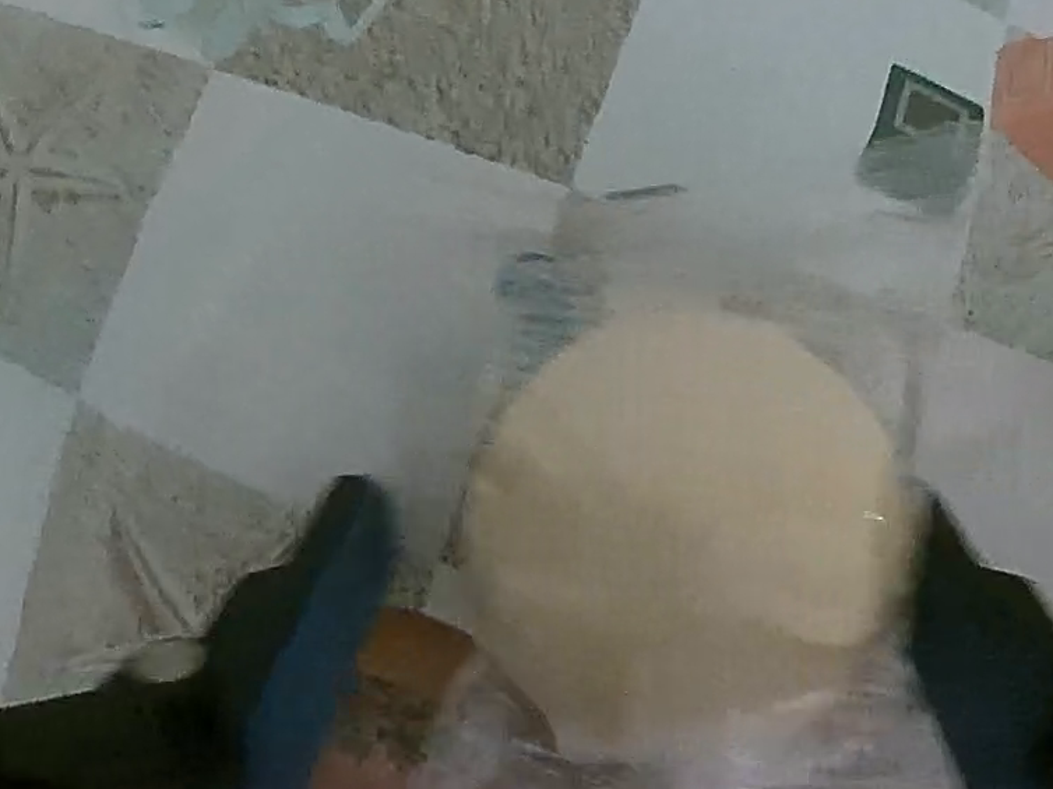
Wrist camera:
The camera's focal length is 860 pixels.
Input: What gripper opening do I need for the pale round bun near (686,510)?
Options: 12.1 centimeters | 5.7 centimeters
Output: 5.7 centimeters
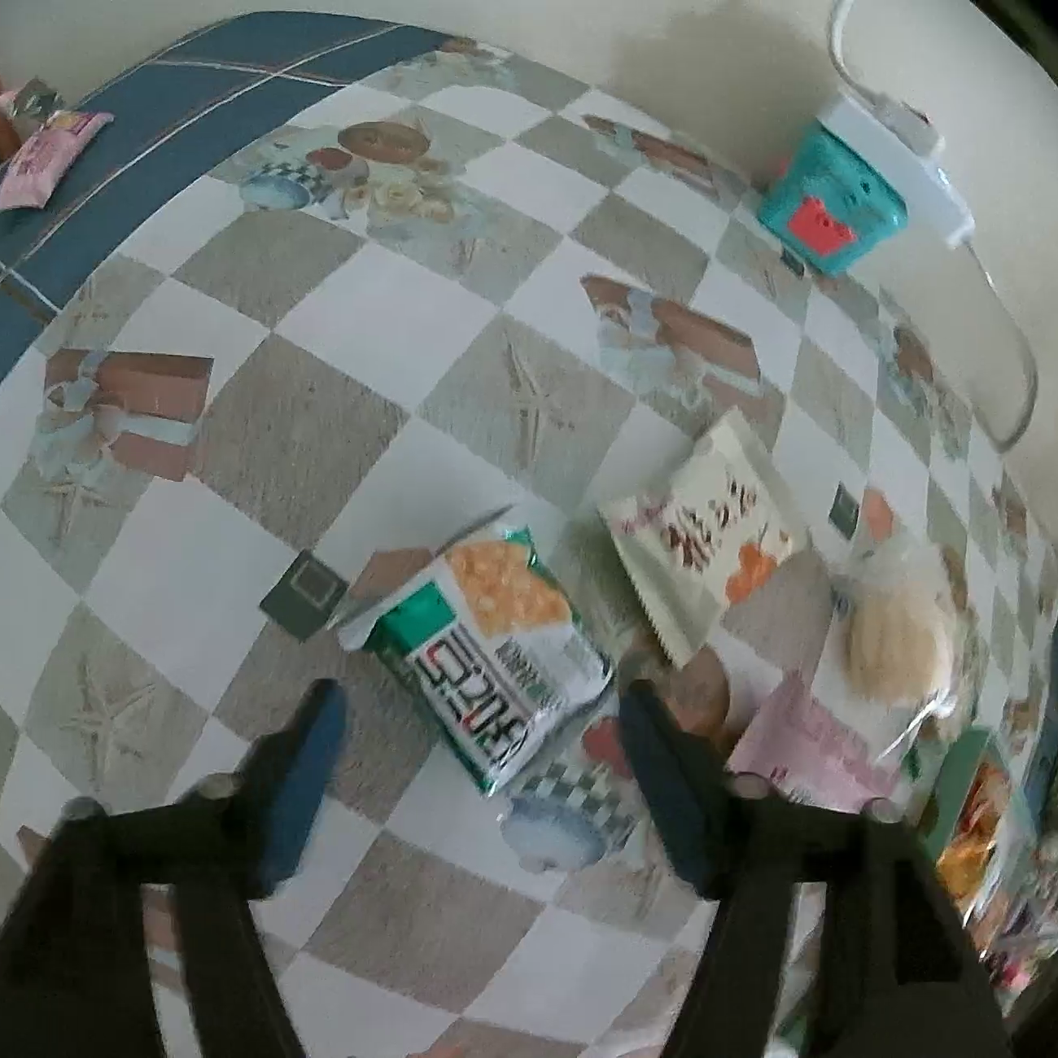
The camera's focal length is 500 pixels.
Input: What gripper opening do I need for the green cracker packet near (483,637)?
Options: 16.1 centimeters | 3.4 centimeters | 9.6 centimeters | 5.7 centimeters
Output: 5.7 centimeters
